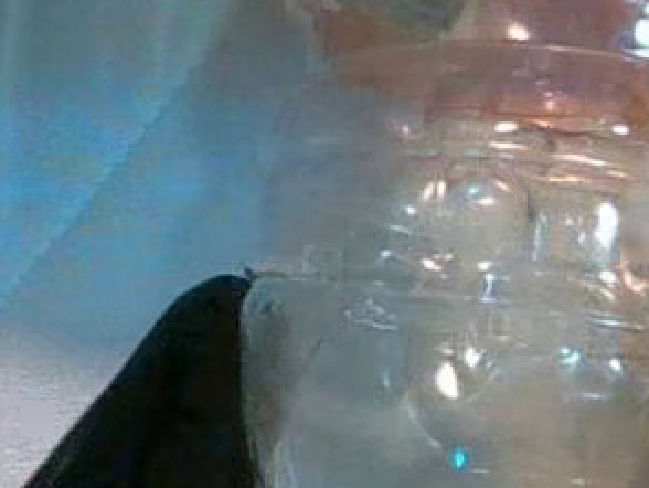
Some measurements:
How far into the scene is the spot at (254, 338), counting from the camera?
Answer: about 0.084 m
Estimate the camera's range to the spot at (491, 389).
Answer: about 0.071 m
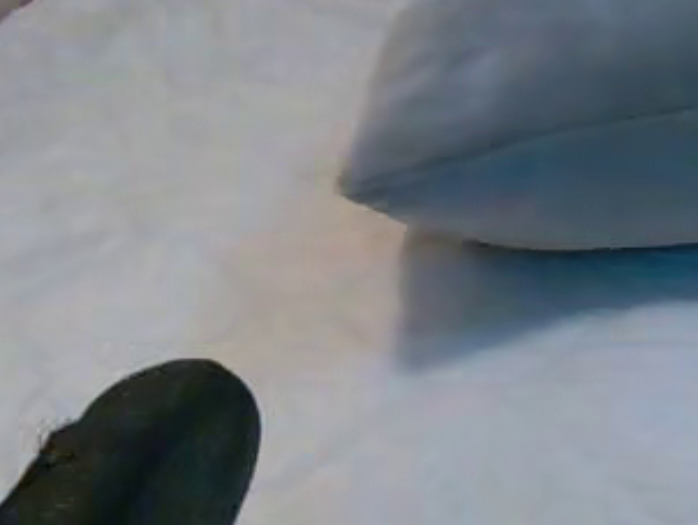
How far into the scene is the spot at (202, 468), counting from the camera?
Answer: about 0.087 m
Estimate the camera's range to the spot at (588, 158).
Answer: about 0.353 m
